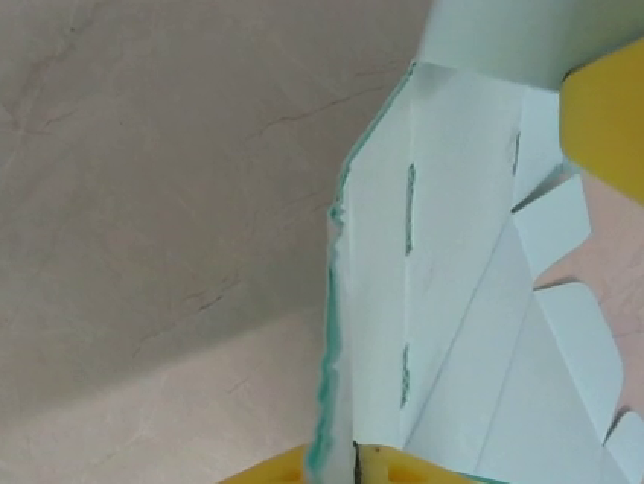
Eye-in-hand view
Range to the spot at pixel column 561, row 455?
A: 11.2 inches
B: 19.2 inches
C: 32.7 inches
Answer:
A
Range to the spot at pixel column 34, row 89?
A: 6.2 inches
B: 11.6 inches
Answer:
A
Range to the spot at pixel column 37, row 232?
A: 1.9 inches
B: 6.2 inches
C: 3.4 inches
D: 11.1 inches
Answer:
B
